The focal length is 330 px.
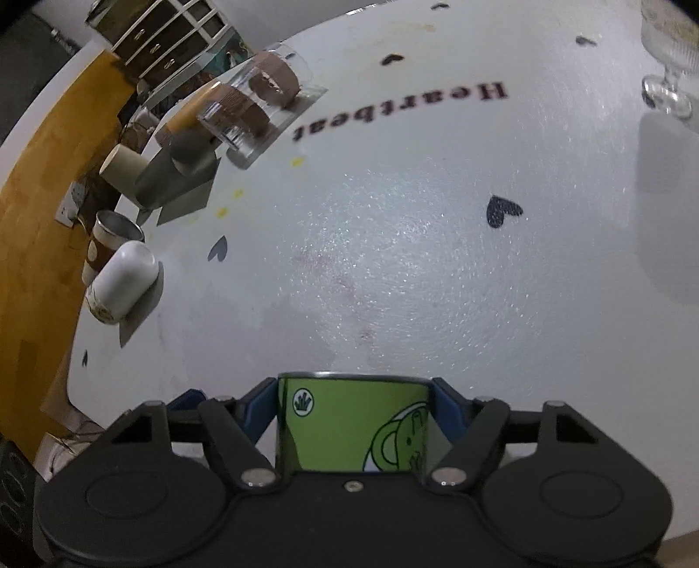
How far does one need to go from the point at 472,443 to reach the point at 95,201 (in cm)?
120.5

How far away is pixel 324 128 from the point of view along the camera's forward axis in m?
0.292

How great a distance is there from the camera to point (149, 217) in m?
0.408

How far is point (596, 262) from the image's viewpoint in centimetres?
15.4

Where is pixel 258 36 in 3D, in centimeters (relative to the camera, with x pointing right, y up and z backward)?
(-37.3, 101.2, -88.2)

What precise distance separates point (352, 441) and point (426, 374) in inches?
3.33

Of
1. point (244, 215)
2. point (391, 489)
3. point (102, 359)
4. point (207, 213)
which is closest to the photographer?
point (391, 489)

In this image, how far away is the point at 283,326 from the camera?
23.2 centimetres

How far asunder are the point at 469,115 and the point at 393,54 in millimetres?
163

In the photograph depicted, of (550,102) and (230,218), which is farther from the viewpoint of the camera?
(230,218)

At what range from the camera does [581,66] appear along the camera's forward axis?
7.53 inches

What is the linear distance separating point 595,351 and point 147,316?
0.416 meters

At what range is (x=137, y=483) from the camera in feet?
0.149

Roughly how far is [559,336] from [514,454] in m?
0.069

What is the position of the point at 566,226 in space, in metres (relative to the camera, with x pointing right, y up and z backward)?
(0.131, 0.048, -0.168)

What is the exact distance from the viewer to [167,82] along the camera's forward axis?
0.796 m

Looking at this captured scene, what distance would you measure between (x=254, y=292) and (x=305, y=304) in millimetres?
54

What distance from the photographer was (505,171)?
0.646 ft

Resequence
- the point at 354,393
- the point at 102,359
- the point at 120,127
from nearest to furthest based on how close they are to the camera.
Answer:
the point at 354,393 → the point at 102,359 → the point at 120,127

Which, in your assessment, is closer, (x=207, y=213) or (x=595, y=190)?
(x=595, y=190)

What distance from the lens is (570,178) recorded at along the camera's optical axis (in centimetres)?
17.4

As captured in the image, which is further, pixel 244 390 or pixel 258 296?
pixel 258 296

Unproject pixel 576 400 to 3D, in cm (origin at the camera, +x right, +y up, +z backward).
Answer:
(11.7, -5.2, -13.9)
